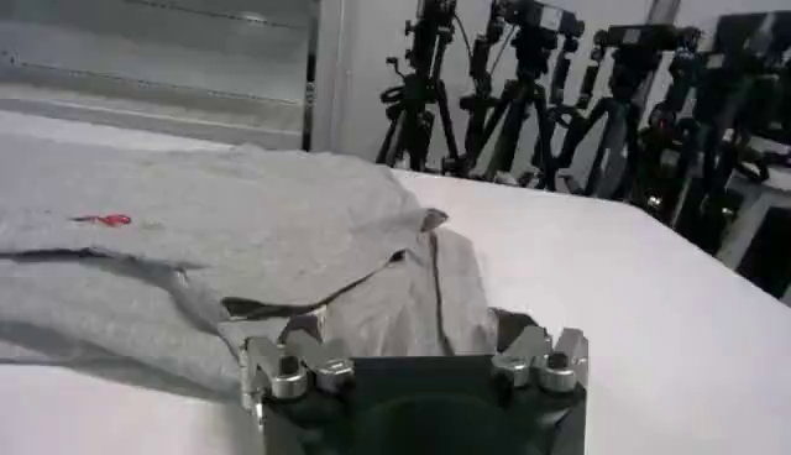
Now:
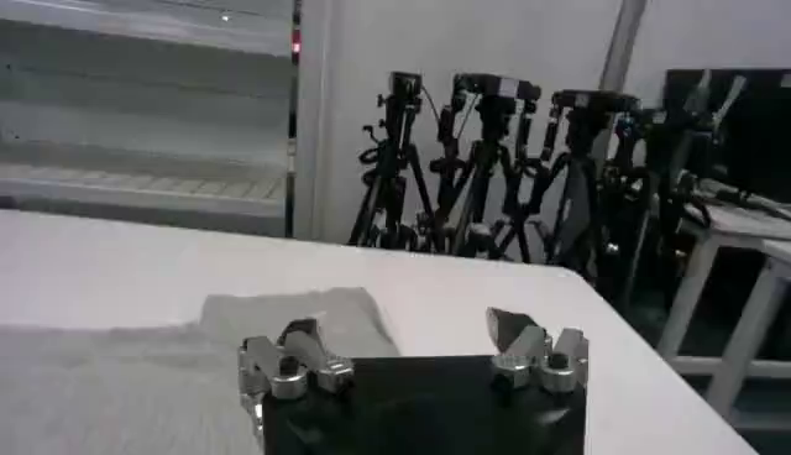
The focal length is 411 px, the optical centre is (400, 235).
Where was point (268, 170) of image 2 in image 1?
[282, 105]
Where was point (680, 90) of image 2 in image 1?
[736, 37]
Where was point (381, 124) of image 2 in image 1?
[407, 55]
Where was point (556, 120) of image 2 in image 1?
[597, 63]
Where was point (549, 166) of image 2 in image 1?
[585, 114]
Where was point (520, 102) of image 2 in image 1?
[561, 37]
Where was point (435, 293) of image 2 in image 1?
[482, 215]
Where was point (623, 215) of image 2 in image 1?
[663, 172]
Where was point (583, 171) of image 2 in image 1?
[625, 119]
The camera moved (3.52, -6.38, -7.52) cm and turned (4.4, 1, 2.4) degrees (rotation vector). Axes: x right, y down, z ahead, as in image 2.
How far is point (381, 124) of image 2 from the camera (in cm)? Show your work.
Match in image 1: (407, 55)
Lens distortion: small
With the camera's turn undone = (407, 55) rotated by (-4.4, -1, -2.4) degrees = (393, 91)
Disparity in y = 91 - 124 = -33 px
Pixels from centre = 91 - 235 = -144 px
Depth = (focal length * move down - pixels from centre * move ahead) / disparity = (411 * (-6.38) - (-144) * (-7.52)) / (-33) = (-2622.18 - 1082.88) / (-33) = -3705.06 / (-33) = 112.3 cm
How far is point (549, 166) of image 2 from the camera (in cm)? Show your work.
Match in image 1: (585, 114)
Lens distortion: small
With the camera's turn undone = (585, 114) rotated by (-4.4, -1, -2.4) degrees = (568, 141)
Disparity in y = 141 - 166 = -25 px
Pixels from centre = 141 - 235 = -94 px
Depth = (focal length * move down - pixels from centre * move ahead) / disparity = (411 * (-6.38) - (-94) * (-7.52)) / (-25) = (-2622.18 - 706.88) / (-25) = -3329.06 / (-25) = 133.2 cm
